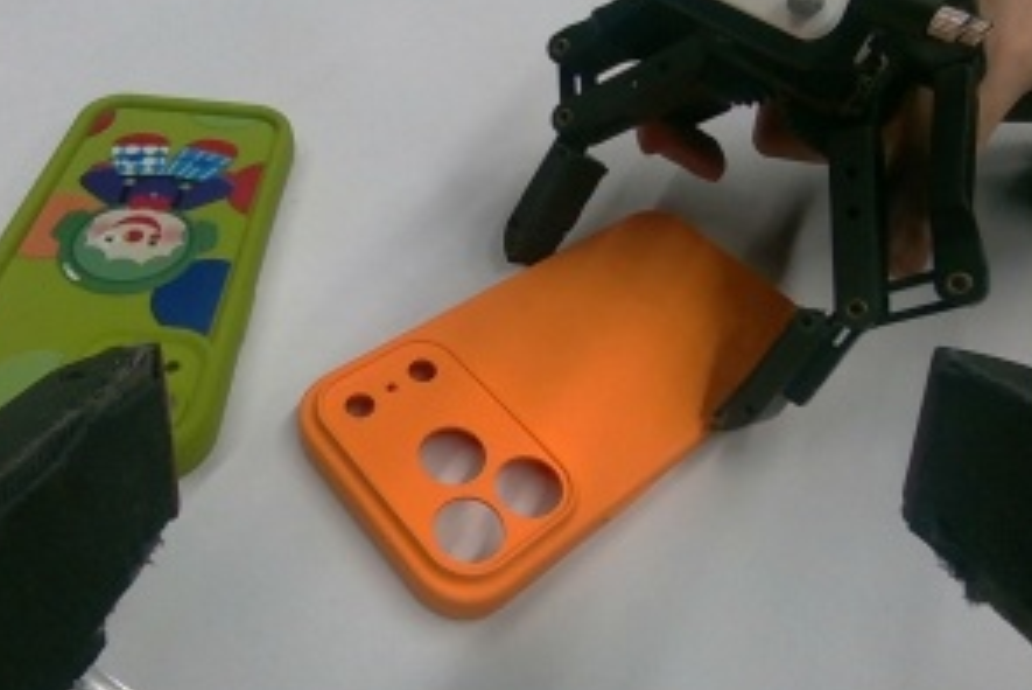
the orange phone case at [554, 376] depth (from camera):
21.3 cm
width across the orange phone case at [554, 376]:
7.6 cm
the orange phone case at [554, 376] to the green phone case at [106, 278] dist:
13.2 cm
